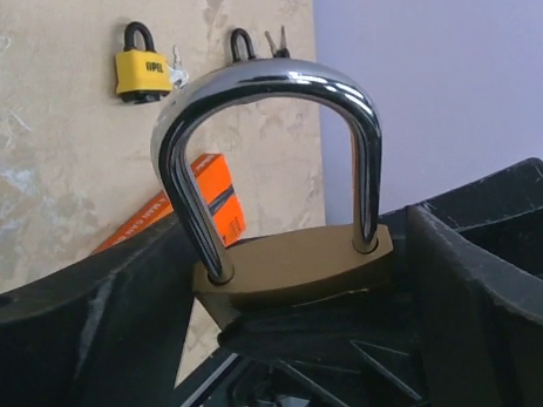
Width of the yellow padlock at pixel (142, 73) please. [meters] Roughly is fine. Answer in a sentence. The real width of the yellow padlock at pixel (142, 73) is roughly 0.04 m.
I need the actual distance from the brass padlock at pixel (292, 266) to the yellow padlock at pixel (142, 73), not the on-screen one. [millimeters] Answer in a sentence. The direct distance between the brass padlock at pixel (292, 266) and the yellow padlock at pixel (142, 73) works out to 298 mm.
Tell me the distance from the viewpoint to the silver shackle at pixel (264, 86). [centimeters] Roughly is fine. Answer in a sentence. Relative to the camera, the silver shackle at pixel (264, 86) sits at a depth of 8 cm.
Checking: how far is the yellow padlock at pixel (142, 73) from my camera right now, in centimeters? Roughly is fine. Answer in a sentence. Looking through the camera, the yellow padlock at pixel (142, 73) is about 38 cm away.
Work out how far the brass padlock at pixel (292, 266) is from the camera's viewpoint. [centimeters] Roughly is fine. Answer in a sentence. From where the picture was taken, the brass padlock at pixel (292, 266) is about 13 cm away.
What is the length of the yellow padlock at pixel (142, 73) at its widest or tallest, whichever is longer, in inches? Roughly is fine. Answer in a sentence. In the real world, the longest dimension of the yellow padlock at pixel (142, 73) is about 3 in.
